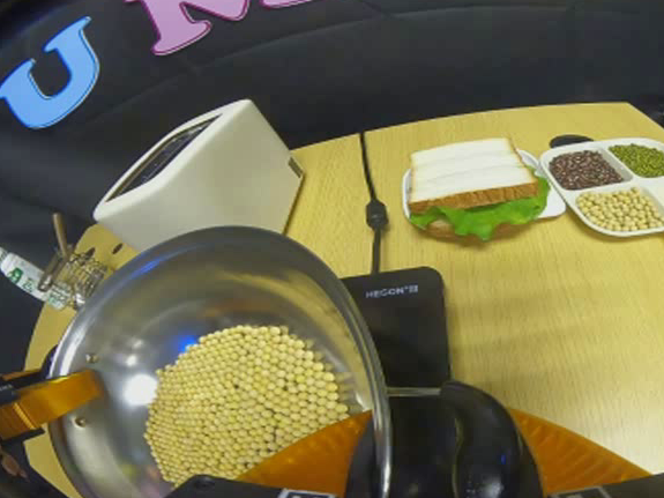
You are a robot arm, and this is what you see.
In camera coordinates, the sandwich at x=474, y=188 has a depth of 0.23 m.
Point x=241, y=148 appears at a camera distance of 0.30 m.
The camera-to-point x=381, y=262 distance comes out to 0.27 m.
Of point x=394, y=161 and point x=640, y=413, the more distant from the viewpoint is point x=394, y=161.
